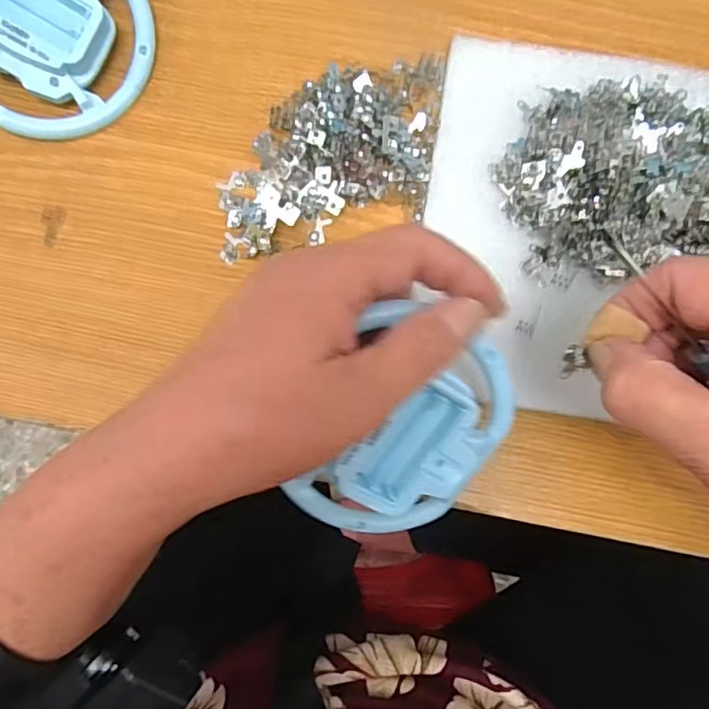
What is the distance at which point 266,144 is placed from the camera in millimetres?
308

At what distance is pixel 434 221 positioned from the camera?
0.982ft

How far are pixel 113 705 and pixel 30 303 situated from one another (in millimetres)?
192

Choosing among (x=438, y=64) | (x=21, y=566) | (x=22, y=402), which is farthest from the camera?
(x=438, y=64)

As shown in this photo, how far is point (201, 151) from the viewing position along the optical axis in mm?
310

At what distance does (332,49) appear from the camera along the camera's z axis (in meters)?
0.322

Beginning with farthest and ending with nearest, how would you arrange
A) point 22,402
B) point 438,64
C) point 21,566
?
point 438,64, point 22,402, point 21,566

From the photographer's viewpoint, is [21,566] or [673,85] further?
[673,85]

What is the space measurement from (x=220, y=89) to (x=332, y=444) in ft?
0.715

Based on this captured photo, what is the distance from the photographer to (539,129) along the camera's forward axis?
0.296m

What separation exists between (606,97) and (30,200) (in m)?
0.293

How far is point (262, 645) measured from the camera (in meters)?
0.337

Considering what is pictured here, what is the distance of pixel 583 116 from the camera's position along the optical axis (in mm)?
294

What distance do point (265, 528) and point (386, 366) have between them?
20.6cm

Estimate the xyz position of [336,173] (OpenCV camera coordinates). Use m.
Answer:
(-0.009, -0.090, 0.301)

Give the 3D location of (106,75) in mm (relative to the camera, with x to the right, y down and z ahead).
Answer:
(-127, -141, 309)

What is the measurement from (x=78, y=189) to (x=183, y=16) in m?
0.109

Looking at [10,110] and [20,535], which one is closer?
[20,535]

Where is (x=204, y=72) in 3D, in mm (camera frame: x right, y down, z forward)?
(-79, -147, 319)

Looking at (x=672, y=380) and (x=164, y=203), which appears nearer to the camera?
(x=672, y=380)

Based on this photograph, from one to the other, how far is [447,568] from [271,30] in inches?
21.06

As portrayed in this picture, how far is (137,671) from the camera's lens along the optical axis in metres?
0.213

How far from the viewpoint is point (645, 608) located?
0.444 metres
